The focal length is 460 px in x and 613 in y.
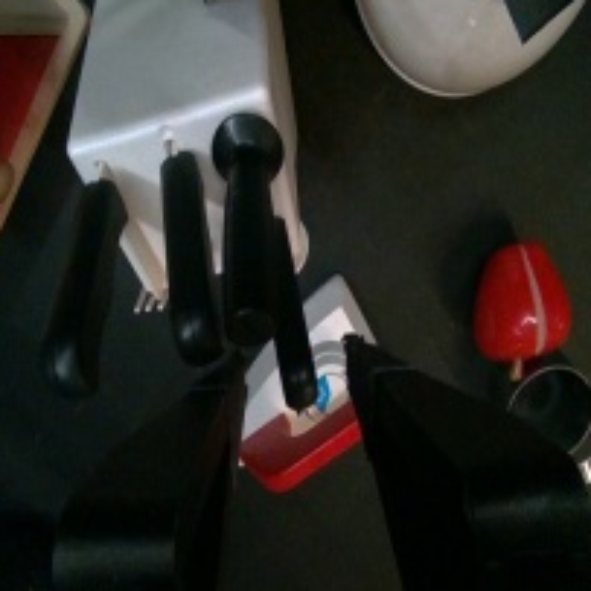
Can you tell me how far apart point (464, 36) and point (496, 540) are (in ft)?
0.62

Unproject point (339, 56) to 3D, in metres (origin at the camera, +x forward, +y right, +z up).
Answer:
(0.261, 0.025, 0.103)

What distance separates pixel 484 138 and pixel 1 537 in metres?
0.41

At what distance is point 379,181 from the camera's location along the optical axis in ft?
0.93

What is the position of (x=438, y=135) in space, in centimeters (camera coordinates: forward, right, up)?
(27.3, 8.5, 7.2)

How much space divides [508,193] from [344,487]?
0.20 m

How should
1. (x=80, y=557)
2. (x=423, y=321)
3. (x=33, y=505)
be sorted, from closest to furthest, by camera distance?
(x=80, y=557)
(x=423, y=321)
(x=33, y=505)

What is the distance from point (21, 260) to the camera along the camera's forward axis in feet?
0.99

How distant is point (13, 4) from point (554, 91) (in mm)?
286

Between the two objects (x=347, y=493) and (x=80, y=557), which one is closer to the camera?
(x=80, y=557)

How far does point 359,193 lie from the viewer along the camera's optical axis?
0.935 feet

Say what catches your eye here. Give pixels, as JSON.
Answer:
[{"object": "white knife holder", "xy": [176, 65]}, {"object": "paring knife", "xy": [251, 225]}]

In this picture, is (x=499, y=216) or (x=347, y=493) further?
(x=347, y=493)

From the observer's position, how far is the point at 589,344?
1.027ft

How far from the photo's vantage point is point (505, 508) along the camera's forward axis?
7.4 cm

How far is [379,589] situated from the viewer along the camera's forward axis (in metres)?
0.39

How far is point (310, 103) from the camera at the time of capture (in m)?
0.27

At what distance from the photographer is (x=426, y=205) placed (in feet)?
0.94
